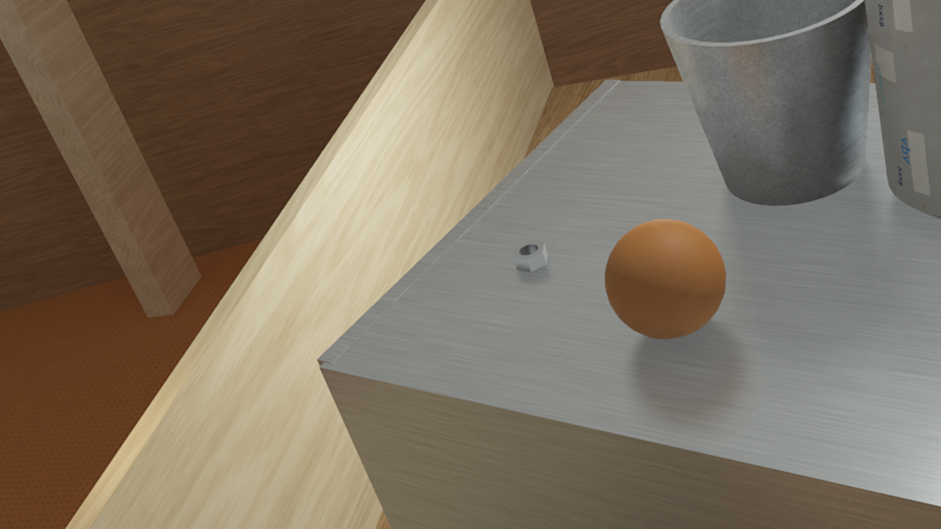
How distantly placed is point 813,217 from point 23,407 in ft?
9.73

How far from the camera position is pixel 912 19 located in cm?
39.4

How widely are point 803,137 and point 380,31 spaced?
2837mm

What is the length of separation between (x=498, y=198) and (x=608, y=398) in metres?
0.17

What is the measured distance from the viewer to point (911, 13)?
15.48 inches

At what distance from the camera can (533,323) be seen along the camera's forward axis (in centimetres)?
46.0

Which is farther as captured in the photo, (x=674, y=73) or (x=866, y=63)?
(x=674, y=73)

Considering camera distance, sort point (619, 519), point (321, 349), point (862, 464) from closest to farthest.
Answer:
point (862, 464) → point (619, 519) → point (321, 349)

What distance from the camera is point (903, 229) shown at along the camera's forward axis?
1.446 ft

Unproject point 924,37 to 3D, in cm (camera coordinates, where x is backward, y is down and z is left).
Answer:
(-39.5, -7.6, -15.2)

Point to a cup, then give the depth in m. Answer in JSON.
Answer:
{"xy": [777, 91], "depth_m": 0.441}

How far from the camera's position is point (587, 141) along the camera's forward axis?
0.58 meters

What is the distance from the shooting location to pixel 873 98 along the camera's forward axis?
531 mm

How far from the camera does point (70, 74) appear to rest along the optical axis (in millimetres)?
2980

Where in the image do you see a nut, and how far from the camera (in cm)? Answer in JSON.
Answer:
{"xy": [530, 256], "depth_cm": 48.9}

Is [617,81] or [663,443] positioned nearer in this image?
[663,443]

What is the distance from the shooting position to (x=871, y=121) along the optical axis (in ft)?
1.69

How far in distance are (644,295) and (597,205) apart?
12.6 cm

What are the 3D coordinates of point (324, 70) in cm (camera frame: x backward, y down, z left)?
(-325.9, -53.6, 40.3)
